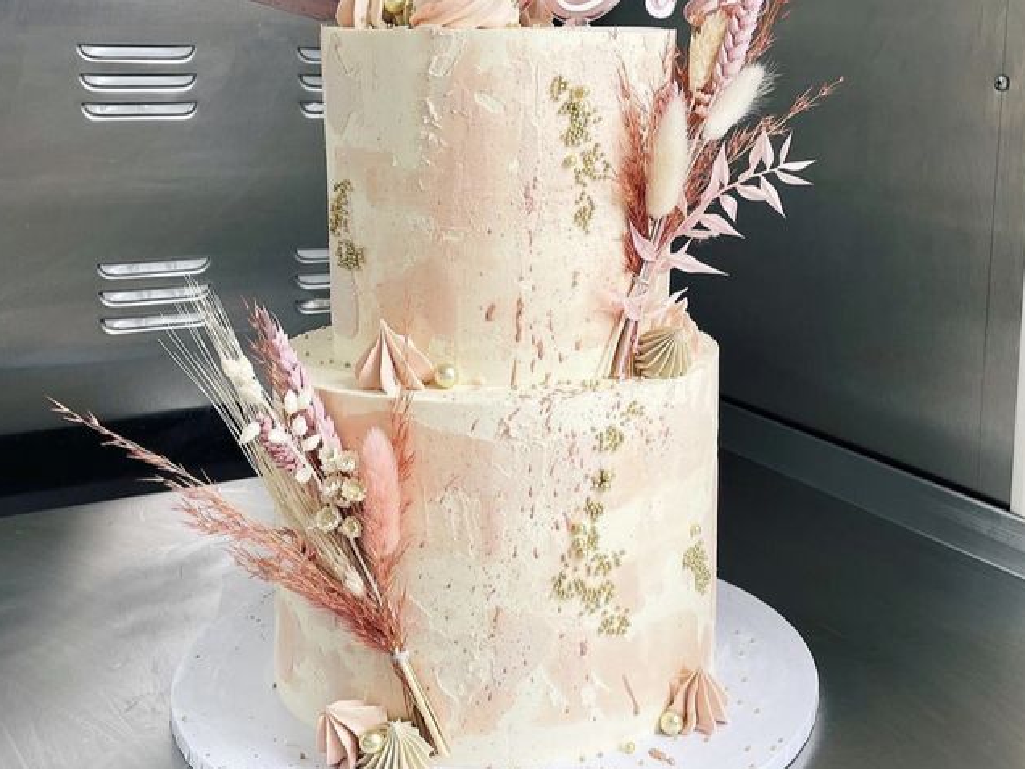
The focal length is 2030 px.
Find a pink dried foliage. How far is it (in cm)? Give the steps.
Location: (263, 545)
Opposite edges: (50, 400), (402, 642)
Apparent span = √((402 - 50)² + (642 - 400)²) = 427 px
Real span ≈ 19.2 cm
Distance = focal length · real span / apparent span = 2030 · 19.2 / 427 = 91.3 cm
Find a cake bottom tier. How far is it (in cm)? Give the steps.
Location: (534, 561)
Opposite edges: (308, 723), (714, 400)
Apparent span = √((714 - 308)² + (723 - 400)²) = 519 px
Real span ≈ 23.4 cm
Distance = focal length · real span / apparent span = 2030 · 23.4 / 519 = 91.5 cm
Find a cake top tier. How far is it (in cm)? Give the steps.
Location: (482, 192)
Opposite edges: (476, 382), (489, 31)
Apparent span = √((489 - 476)² + (382 - 31)²) = 351 px
Real span ≈ 15.7 cm
Distance = focal length · real span / apparent span = 2030 · 15.7 / 351 = 90.8 cm
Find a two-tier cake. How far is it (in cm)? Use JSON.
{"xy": [479, 241], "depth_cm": 90.3}
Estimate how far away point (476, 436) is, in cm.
89.9
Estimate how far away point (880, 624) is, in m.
1.058
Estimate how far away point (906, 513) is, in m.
1.200
